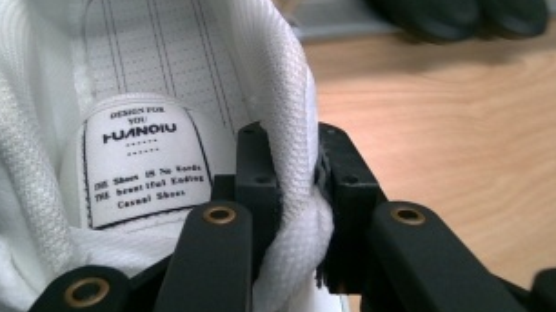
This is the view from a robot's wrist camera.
- sensor-to-insole label distance (cm): 13.4
- width across the insole label (cm): 4.3
